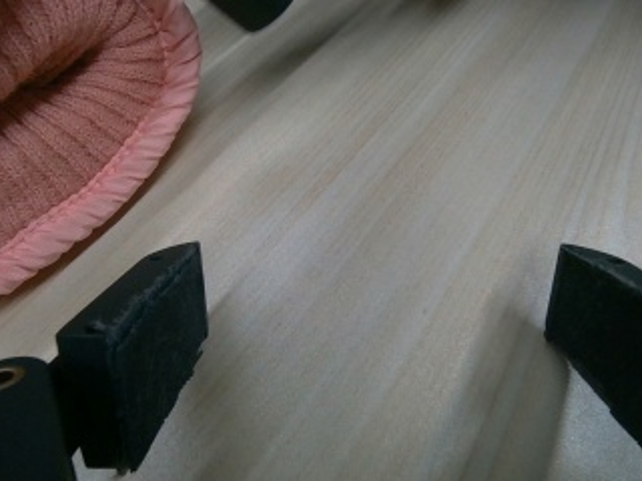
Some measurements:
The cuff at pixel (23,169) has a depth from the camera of 0.10 meters.
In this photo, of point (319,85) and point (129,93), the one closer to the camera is point (129,93).
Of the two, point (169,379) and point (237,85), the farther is point (237,85).
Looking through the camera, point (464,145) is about 0.13 meters away.
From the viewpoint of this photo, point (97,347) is 0.06 meters away.
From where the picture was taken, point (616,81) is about 0.14 meters away.
